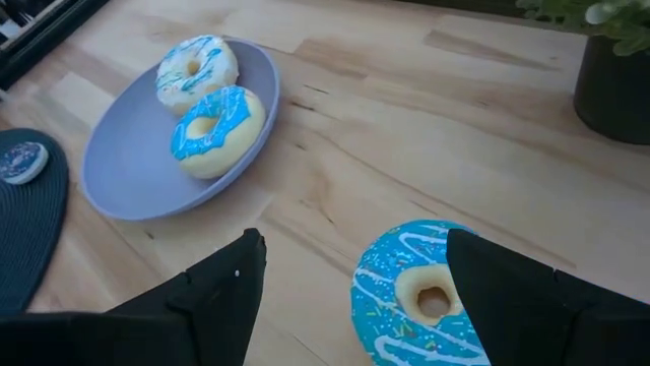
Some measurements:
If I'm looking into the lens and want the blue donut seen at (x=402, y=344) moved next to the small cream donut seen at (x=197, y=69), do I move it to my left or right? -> Right
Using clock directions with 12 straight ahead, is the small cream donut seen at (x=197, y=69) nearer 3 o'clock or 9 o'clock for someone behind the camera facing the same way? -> 9 o'clock
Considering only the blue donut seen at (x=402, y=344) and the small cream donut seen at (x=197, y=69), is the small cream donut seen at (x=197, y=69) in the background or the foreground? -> The background
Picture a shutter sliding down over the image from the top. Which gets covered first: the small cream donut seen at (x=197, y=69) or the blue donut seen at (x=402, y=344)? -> The small cream donut
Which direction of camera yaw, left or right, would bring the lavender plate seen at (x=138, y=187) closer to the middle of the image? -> Left
